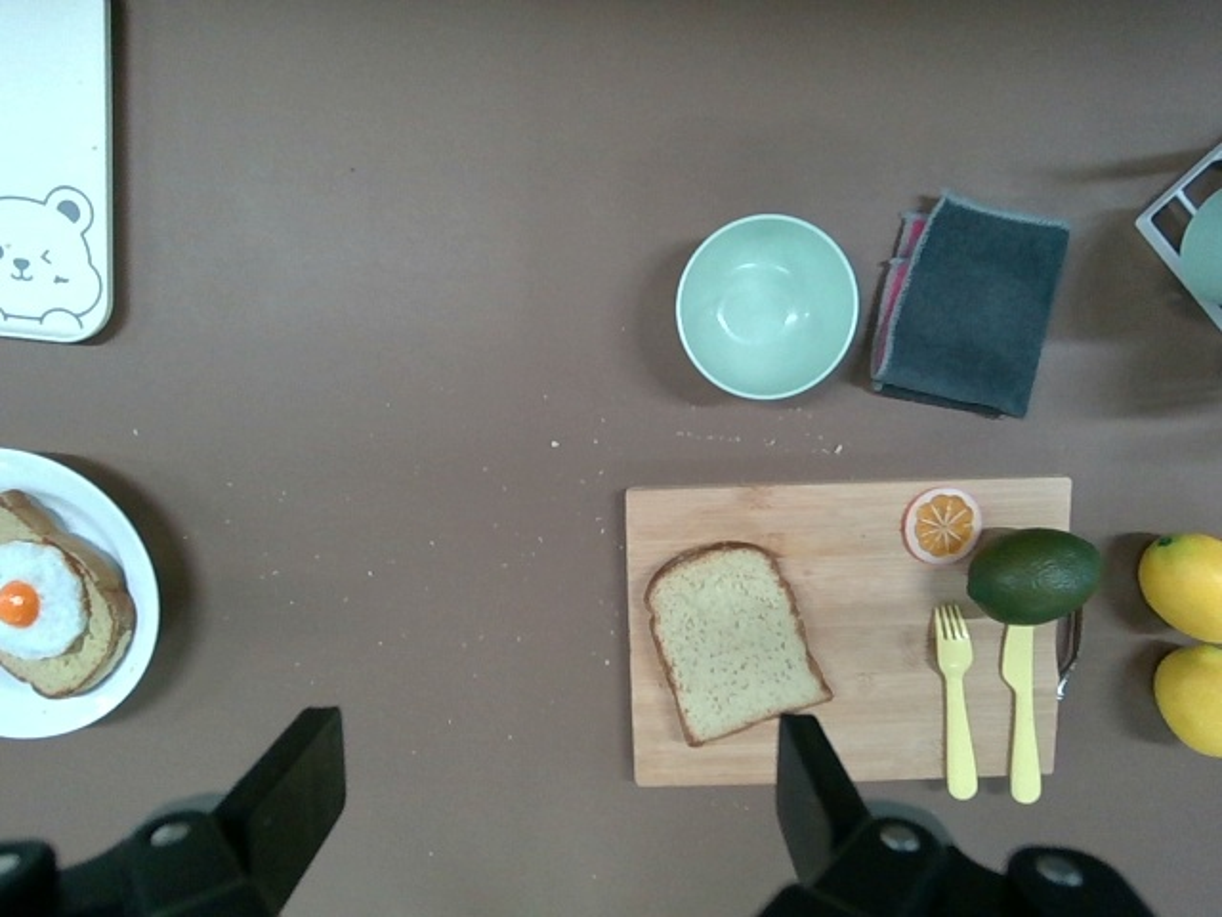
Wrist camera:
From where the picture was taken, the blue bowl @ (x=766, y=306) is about 52.4 centimetres away.
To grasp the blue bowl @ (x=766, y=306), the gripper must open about 11.9 centimetres.
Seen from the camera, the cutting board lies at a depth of 55.2 centimetres.
